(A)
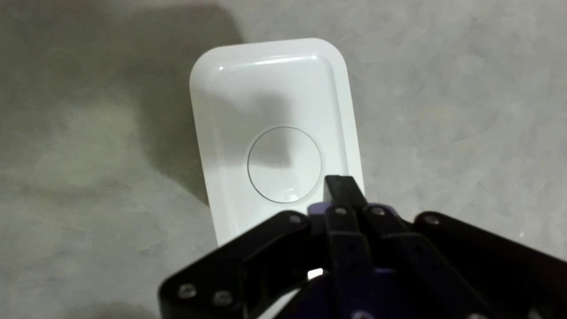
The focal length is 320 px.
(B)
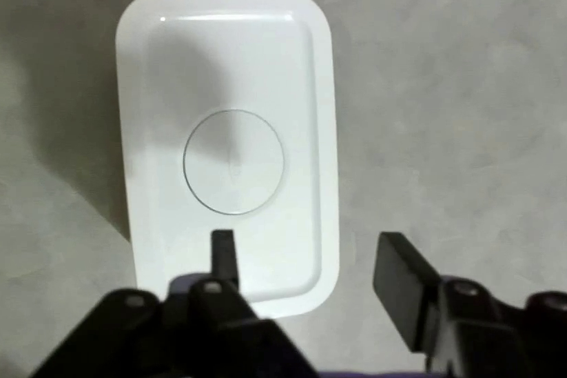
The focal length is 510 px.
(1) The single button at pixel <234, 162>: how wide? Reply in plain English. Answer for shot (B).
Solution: About 49 mm.
